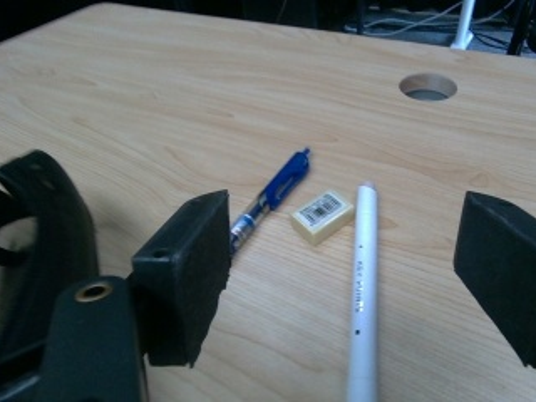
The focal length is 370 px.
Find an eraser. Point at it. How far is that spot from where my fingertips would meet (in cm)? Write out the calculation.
Where the fingertips would meet: pixel (336, 221), depth ≈ 11.2 cm
Eraser: pixel (324, 215), depth ≈ 21.0 cm
Ahead = object depth - fingertip depth = 21.0 - 11.2 = 9.8 cm
Right of the fingertips ≈ 0.1 cm
Down from the fingertips ≈ 0.2 cm
Straight-line distance = sqrt(ahead^2 + right^2 + down^2) = sqrt(9.8^2 + 0.1^2 + 0.2^2) = 9.8 cm
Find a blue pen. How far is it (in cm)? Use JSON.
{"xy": [288, 176], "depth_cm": 24.3}
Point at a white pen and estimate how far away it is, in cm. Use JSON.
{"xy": [364, 332], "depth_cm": 16.2}
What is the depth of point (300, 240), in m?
0.215
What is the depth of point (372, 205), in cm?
21.6
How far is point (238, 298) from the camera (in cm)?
19.1
